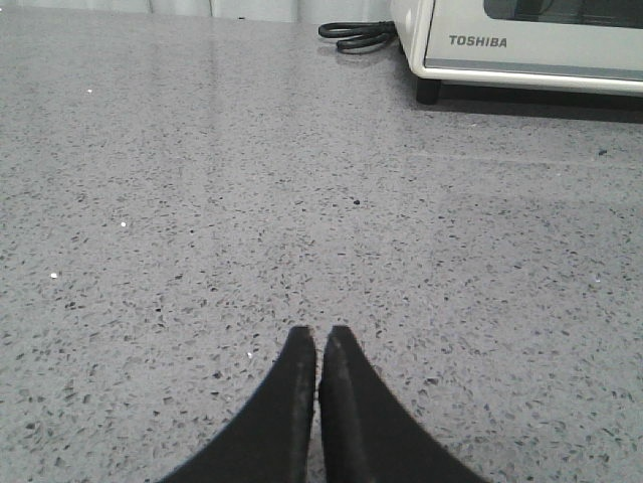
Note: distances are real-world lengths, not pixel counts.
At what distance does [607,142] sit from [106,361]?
343mm

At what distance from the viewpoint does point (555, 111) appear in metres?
0.394

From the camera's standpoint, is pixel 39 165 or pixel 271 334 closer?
pixel 271 334

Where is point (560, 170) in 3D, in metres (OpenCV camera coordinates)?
(0.149, -0.032, 0.312)

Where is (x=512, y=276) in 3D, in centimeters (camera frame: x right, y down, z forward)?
(8.5, 2.4, 22.3)

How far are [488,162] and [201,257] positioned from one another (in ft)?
0.633

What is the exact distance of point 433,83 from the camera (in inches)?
14.88

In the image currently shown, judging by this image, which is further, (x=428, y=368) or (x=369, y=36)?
(x=369, y=36)

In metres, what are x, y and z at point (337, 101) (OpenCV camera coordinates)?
(0.012, -0.096, 0.395)

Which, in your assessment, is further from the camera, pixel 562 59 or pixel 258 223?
pixel 562 59

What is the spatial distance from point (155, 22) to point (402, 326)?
519 millimetres

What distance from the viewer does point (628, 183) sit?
0.987 feet

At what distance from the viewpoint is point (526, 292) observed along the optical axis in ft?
0.704

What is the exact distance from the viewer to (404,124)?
1.189 ft

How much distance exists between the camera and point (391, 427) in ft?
0.240

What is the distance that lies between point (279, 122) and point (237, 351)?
0.695 feet

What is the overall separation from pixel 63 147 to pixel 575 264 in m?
0.292

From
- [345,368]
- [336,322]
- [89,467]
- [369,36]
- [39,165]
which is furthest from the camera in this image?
[369,36]

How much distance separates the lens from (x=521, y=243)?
0.245m

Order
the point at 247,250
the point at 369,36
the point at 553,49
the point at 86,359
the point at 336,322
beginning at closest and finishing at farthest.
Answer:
the point at 86,359, the point at 336,322, the point at 247,250, the point at 553,49, the point at 369,36

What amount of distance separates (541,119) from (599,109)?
62 millimetres

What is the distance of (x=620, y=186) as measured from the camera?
298mm

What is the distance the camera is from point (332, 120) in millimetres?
362
